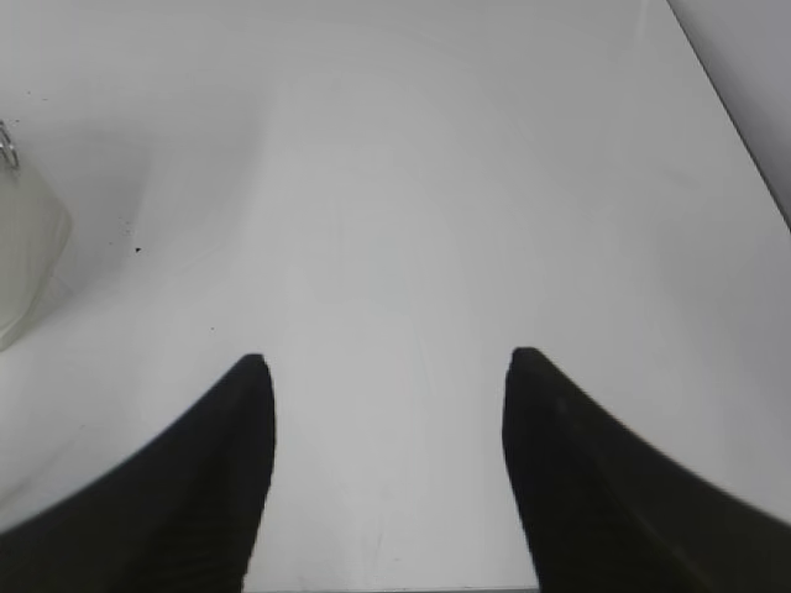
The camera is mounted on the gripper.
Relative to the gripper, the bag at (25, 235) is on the left.
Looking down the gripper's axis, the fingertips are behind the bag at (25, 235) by 26.0 centimetres.
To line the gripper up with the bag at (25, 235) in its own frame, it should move 22.2 centimetres left and 6.1 centimetres down.
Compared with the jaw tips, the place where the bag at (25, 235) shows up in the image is higher.
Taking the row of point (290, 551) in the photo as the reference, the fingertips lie above it.
